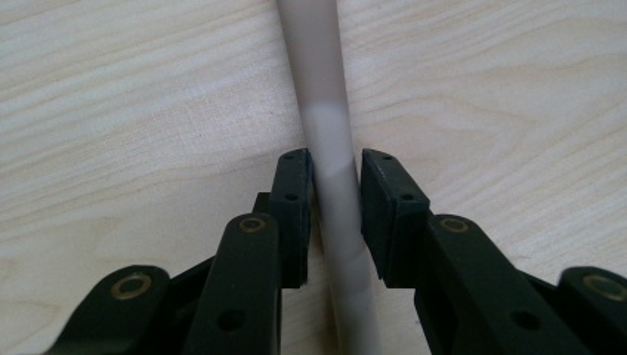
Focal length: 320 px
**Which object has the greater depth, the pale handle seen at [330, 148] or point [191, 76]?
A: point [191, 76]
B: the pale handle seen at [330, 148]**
A

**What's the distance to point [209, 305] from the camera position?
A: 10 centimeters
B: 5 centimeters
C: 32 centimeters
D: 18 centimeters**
B

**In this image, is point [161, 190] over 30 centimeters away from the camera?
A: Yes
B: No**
B

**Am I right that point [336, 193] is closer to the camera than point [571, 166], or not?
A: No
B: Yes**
B

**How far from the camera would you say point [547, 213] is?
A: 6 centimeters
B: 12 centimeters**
B

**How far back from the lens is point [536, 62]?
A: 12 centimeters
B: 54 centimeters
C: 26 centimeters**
A

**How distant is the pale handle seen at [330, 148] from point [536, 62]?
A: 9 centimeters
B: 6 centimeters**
A

